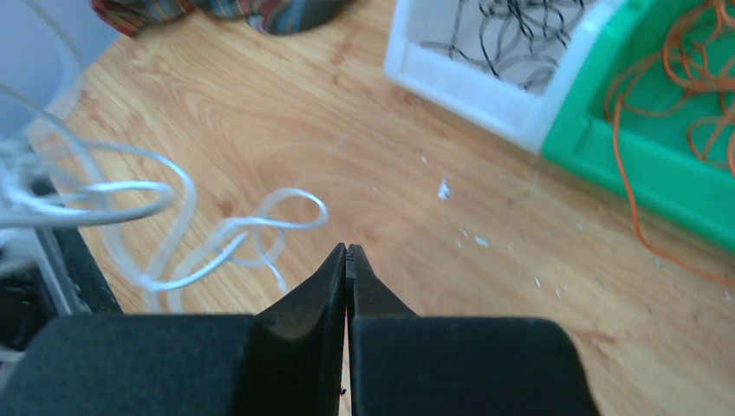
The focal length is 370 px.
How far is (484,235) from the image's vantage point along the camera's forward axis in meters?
0.225

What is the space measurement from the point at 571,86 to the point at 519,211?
0.076m

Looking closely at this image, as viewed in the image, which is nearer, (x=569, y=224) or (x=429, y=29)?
(x=569, y=224)

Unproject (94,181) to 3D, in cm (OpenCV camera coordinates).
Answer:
(-27.2, -2.5, 37.2)

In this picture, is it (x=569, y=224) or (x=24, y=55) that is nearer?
(x=569, y=224)

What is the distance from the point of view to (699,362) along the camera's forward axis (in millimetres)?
171

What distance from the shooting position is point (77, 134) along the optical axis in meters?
0.418

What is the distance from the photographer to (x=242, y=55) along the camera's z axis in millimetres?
375

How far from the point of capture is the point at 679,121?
0.207 meters

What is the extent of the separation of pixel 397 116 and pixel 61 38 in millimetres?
468

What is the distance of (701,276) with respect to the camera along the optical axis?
0.183 meters

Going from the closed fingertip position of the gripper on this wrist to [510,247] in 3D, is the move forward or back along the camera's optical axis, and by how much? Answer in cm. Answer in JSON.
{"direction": "forward", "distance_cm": 6.9}

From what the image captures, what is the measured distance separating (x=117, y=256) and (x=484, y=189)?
308 millimetres

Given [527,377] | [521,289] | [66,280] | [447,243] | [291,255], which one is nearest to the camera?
[527,377]

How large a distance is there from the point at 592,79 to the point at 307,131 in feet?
0.665

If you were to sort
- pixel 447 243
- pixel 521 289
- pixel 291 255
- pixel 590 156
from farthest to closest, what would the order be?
pixel 291 255 → pixel 447 243 → pixel 521 289 → pixel 590 156

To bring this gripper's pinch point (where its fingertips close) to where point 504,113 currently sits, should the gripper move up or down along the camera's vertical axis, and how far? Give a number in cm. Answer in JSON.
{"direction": "up", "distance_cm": 7.2}

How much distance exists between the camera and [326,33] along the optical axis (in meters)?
0.346

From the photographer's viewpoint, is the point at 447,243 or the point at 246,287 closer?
the point at 447,243

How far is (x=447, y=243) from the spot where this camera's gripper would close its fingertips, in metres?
0.101

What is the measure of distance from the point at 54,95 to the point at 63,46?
64mm

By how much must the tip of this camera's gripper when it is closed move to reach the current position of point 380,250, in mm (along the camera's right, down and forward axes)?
(17, 10, 94)

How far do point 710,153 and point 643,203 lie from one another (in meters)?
0.061

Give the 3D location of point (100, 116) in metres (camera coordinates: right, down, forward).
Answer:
(-0.297, -0.101, 0.417)

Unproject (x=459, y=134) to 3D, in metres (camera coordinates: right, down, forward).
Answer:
(0.066, -0.049, 0.258)

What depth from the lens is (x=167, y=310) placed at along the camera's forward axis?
11.04 inches

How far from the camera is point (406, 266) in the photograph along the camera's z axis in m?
0.234
